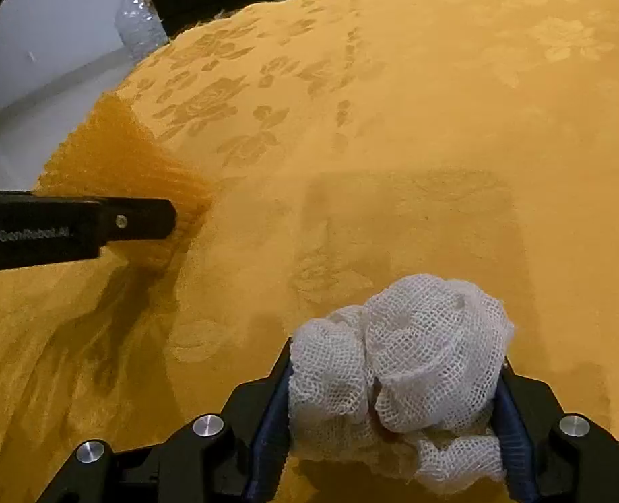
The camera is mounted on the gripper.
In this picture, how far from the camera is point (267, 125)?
0.24 meters
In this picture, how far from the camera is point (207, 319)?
0.17 meters
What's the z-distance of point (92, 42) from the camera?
1.92 meters
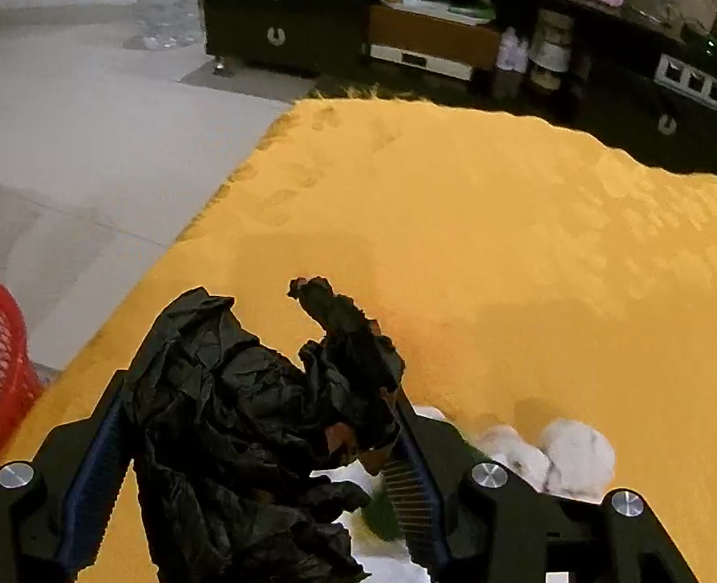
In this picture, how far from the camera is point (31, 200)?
0.95 meters
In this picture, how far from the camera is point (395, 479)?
0.10 meters
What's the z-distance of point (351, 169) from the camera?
0.44 meters
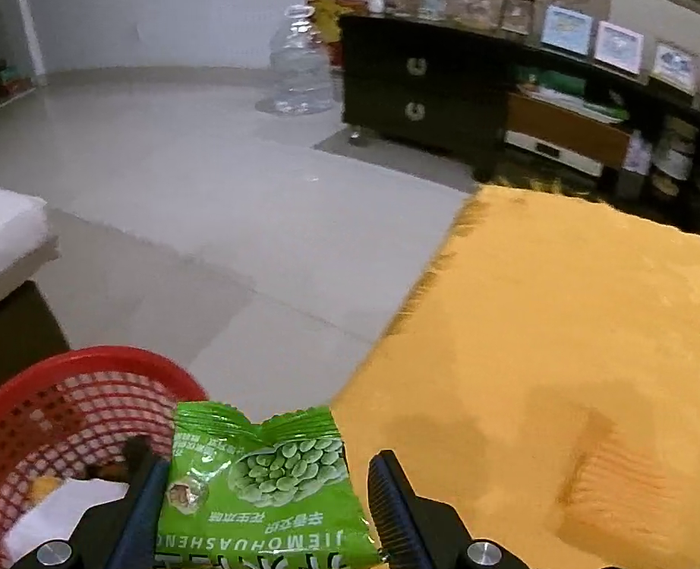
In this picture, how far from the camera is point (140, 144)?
1.59 meters
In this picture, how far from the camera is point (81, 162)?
1.53 meters
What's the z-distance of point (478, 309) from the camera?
0.34 meters
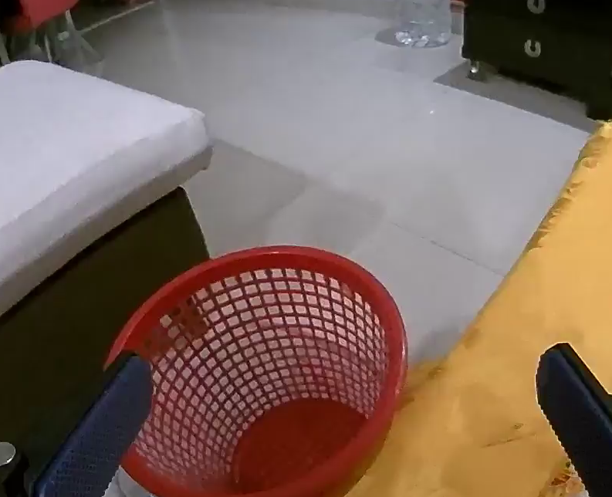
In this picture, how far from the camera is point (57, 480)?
0.07 meters
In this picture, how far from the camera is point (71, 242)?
0.50 meters
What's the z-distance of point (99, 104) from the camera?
0.60 meters
